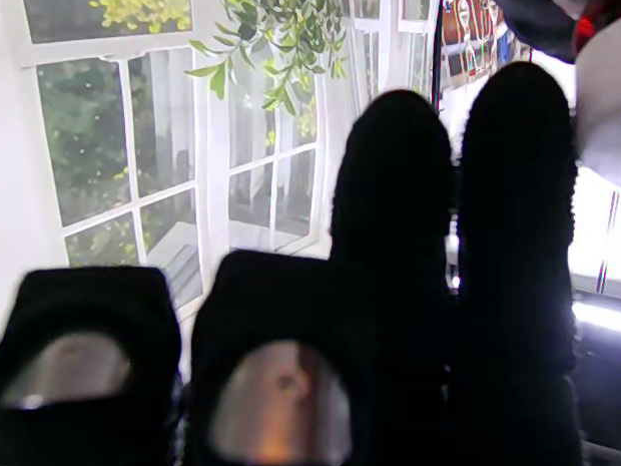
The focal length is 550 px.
* **estimated 3D distance, the spot at pixel (45, 173) to the spot at pixel (295, 267) (centimeters):** 52.0
* **range to the spot at pixel (515, 364) (centimeters):** 9.5
* **further back: the spot at pixel (371, 5) or the spot at pixel (251, 221):** spot at pixel (371, 5)
* **the spot at pixel (45, 173) z-depth (centimeters):** 52.3
* **the spot at pixel (556, 207) z distance from camera (centimeters):** 9.8
* **the spot at pixel (423, 19) distance from viewpoint (centimeters):** 121.3
* **the spot at pixel (295, 267) camera distance (centimeters):** 7.1
